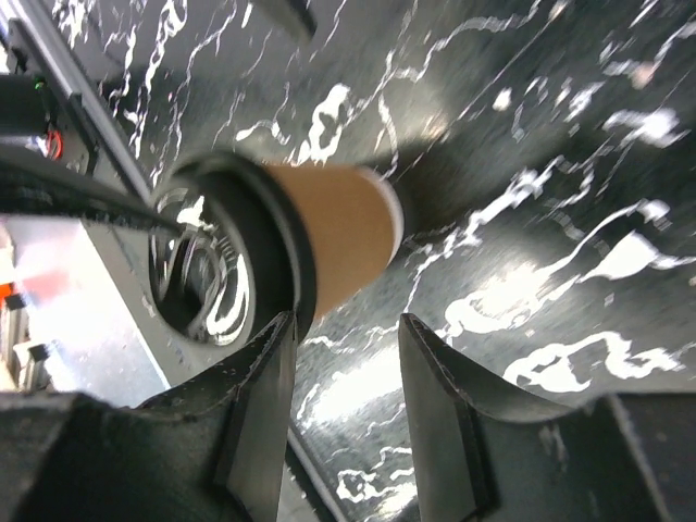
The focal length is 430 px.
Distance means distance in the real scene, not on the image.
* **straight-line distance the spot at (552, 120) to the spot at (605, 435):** 16cm
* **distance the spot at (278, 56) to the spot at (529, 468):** 26cm
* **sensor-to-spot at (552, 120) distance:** 17cm
